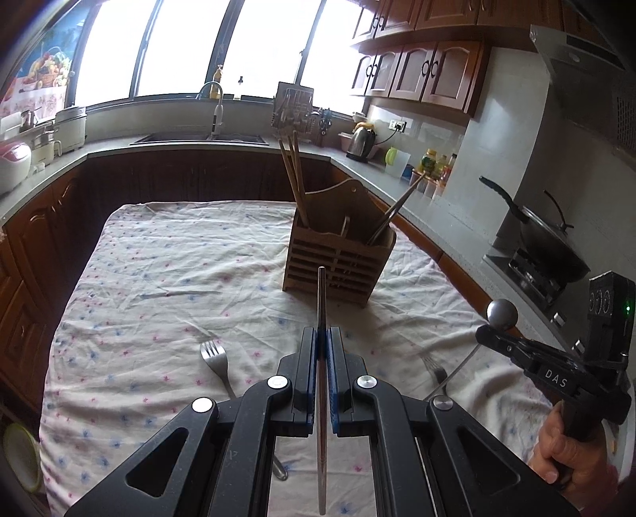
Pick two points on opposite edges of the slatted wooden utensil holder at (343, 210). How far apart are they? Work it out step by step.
Real size ≈ 20.7 cm
Edge pixels: (331, 297), (354, 180)
Size in the image = √((354 - 331)² + (297 - 180)²) = 119 px
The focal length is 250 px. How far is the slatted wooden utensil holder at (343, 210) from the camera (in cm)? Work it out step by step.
Depth = focal length × real size / size in the image = 250 × 20.7 / 119 = 43.5 cm
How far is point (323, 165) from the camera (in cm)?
139.2
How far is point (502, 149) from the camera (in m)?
0.717
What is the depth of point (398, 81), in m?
1.169
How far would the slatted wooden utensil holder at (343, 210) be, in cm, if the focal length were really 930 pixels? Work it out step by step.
Depth = focal length × real size / size in the image = 930 × 20.7 / 119 = 161.8 cm
